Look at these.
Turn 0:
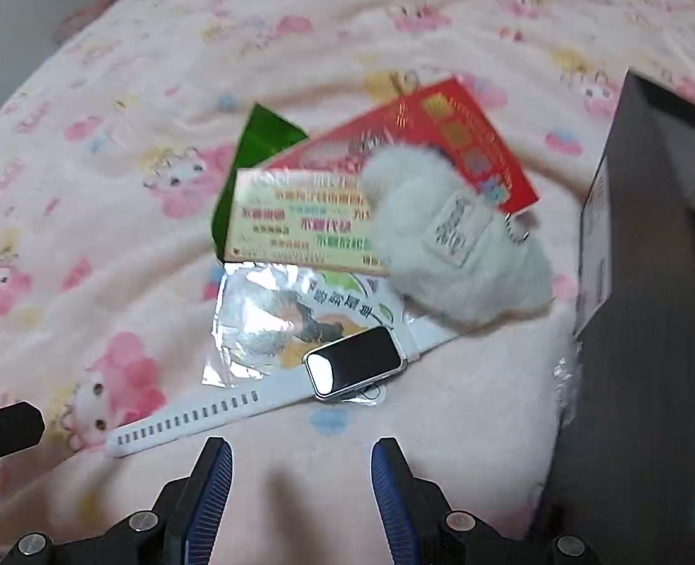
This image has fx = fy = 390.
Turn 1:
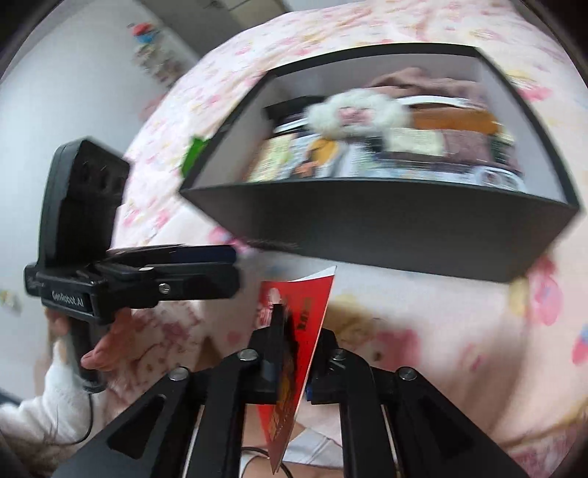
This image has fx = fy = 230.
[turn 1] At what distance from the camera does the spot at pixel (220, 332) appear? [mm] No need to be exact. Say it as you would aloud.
two hundred one millimetres
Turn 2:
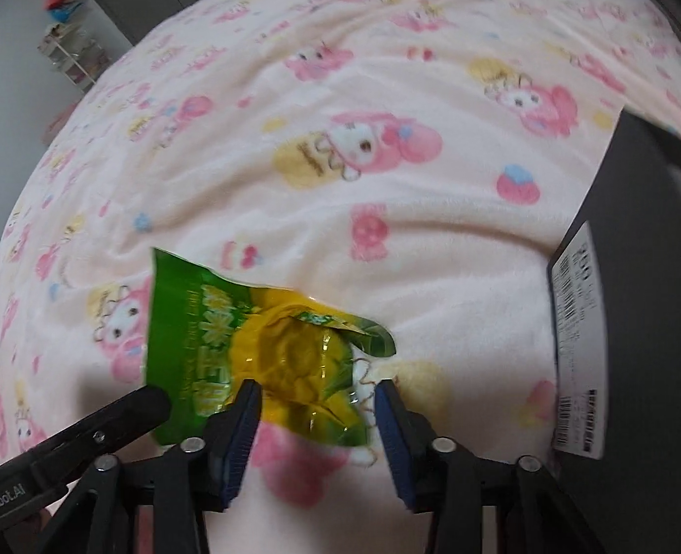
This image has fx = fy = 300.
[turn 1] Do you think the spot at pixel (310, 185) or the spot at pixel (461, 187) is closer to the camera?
the spot at pixel (461, 187)
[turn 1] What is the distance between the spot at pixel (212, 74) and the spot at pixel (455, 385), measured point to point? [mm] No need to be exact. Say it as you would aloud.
one thousand sixty-seven millimetres
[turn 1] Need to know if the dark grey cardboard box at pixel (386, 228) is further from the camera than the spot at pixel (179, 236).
no
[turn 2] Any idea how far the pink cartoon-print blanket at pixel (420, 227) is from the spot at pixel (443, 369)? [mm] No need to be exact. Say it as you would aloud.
seventy-one millimetres
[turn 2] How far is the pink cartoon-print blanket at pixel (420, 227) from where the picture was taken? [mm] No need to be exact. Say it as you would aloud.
one hundred fifty-one millimetres
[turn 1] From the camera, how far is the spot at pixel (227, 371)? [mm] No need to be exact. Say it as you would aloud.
seventy millimetres
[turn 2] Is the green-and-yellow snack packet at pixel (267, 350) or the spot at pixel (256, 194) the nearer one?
the green-and-yellow snack packet at pixel (267, 350)
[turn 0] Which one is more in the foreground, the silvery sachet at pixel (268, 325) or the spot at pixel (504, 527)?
the spot at pixel (504, 527)
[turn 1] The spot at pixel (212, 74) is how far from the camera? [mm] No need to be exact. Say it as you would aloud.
six hundred sixty-two millimetres
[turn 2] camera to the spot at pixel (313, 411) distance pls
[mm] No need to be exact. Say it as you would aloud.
one hundred twenty-seven millimetres
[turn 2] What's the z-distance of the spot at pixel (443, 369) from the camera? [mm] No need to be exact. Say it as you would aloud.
one hundred twenty-four millimetres
